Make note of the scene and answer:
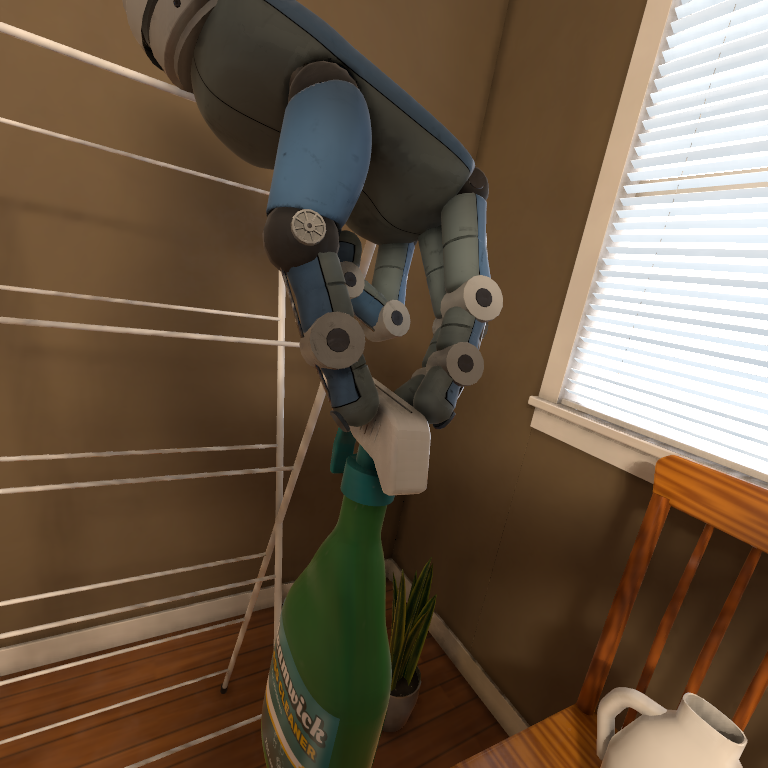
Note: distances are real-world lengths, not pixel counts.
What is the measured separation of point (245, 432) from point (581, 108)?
125.7 cm

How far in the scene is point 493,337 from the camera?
4.213 ft

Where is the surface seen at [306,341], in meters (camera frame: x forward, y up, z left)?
(0.211, 0.022, 0.039)

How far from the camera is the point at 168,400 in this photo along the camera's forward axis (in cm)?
111.0

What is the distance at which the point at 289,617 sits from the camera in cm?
27.2

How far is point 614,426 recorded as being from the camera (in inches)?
37.55

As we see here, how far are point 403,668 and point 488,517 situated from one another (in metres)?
0.47

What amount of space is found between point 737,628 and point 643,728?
36.8 cm

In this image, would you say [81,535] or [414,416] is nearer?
[414,416]

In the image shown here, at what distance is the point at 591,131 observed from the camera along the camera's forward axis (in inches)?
40.61

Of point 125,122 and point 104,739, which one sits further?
point 104,739

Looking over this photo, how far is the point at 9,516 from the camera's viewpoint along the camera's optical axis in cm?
100.4

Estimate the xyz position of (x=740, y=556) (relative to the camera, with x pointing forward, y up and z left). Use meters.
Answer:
(0.760, -0.315, -0.650)

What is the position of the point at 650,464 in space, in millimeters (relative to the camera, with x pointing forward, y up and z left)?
(884, -171, -565)

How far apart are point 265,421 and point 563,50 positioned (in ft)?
4.30

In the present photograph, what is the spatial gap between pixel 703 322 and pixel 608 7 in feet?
2.66

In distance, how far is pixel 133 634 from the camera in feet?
4.06

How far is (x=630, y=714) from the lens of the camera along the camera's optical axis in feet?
2.38

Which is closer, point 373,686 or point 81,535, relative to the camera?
point 373,686

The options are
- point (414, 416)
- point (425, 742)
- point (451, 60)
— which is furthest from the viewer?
point (451, 60)

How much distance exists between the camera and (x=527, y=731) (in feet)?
2.37

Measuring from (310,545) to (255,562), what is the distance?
0.635 ft

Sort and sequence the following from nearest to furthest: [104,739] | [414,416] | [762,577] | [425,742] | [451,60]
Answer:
[414,416], [762,577], [104,739], [425,742], [451,60]
